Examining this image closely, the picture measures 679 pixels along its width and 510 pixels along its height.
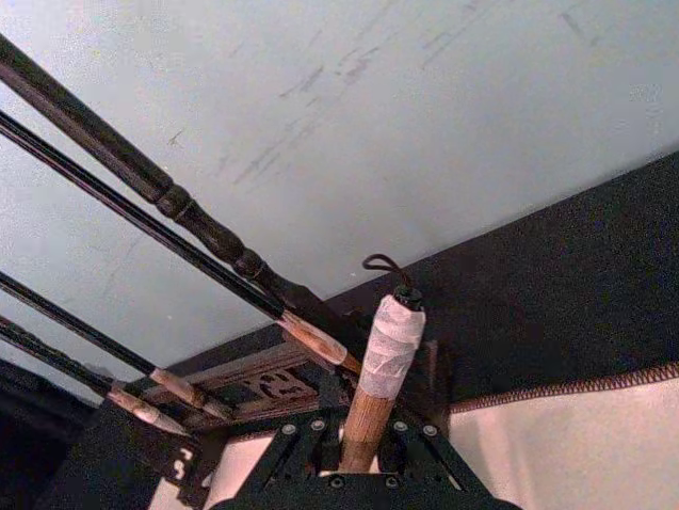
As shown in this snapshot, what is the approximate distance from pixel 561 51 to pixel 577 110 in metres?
0.041

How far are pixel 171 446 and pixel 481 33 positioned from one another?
406 mm

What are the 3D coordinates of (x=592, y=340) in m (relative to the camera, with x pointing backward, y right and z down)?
(-0.226, 0.137, 0.046)

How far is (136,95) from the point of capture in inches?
12.92

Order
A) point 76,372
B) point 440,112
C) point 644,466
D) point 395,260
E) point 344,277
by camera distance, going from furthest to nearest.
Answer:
point 344,277, point 395,260, point 76,372, point 440,112, point 644,466

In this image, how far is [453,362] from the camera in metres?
0.283

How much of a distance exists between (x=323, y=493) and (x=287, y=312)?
0.092m

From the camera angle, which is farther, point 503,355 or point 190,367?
point 190,367

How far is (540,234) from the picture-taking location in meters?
0.301

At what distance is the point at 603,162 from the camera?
287mm

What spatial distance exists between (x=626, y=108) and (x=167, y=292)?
1.646ft

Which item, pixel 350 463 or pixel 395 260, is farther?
pixel 395 260

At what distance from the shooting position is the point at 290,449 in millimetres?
136

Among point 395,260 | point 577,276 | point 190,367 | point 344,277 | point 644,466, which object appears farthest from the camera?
point 190,367

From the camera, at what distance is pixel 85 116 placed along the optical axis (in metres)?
0.149

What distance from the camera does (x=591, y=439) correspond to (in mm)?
196

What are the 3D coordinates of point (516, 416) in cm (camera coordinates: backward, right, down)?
(-22.7, 9.6, 8.8)

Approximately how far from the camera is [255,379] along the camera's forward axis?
268 millimetres

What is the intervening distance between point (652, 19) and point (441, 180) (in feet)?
0.495

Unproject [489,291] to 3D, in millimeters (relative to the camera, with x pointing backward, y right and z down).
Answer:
(-300, 107, 26)

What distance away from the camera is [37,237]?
0.504m

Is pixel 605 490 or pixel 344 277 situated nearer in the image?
pixel 605 490

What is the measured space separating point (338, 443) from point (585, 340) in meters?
0.161
